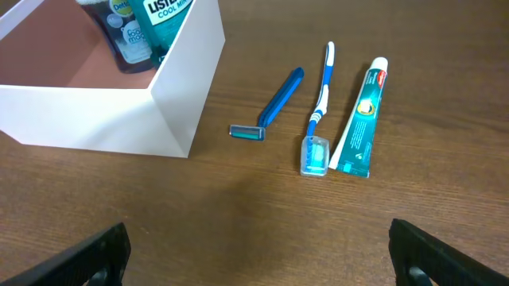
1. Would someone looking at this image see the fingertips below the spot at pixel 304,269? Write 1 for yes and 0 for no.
0
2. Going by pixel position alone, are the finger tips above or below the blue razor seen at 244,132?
Below
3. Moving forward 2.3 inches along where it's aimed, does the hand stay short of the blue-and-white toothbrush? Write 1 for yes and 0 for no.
1
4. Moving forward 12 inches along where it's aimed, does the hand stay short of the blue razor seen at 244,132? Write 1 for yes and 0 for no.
0
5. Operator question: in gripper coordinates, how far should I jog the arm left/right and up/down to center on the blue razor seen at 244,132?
Left: 0.3 inches / down: 1.1 inches
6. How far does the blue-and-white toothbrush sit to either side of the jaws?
Right: 2.1 inches
